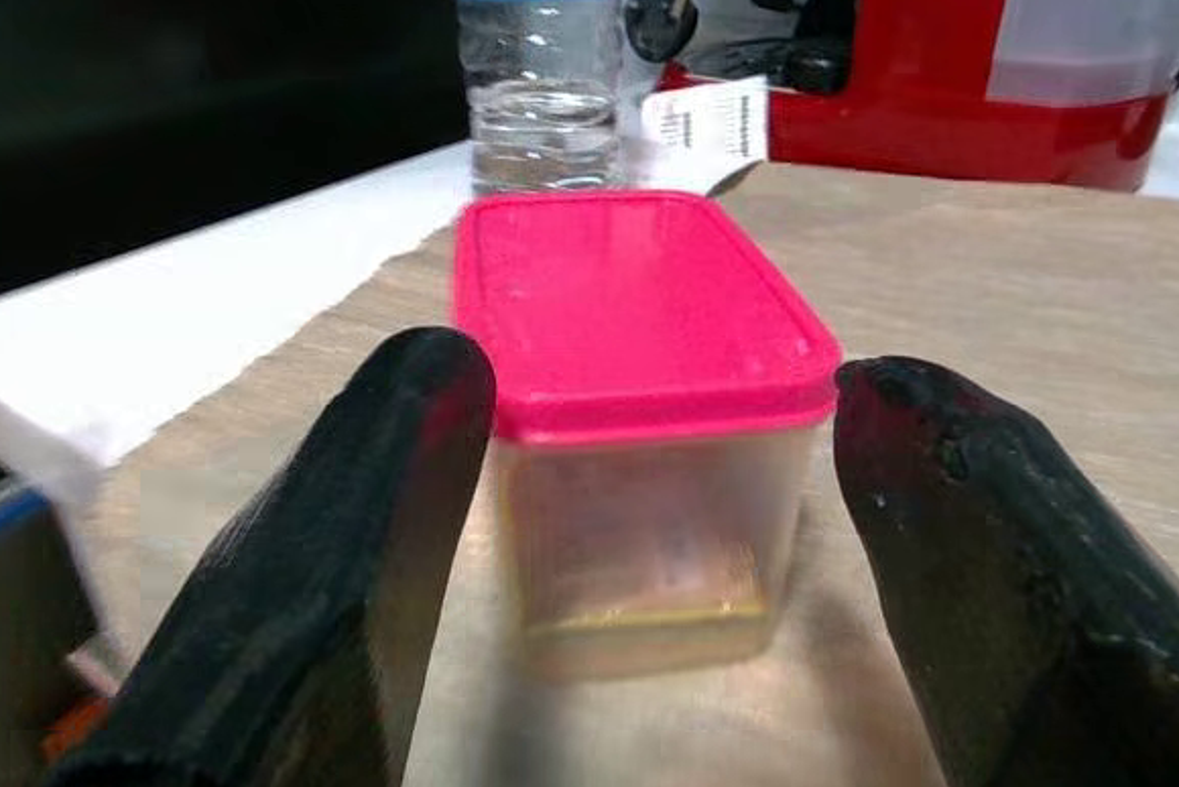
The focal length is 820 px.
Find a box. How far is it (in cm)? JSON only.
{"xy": [647, 371], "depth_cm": 11.9}
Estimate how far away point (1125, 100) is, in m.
0.363
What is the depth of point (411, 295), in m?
0.288
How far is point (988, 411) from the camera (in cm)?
7.7
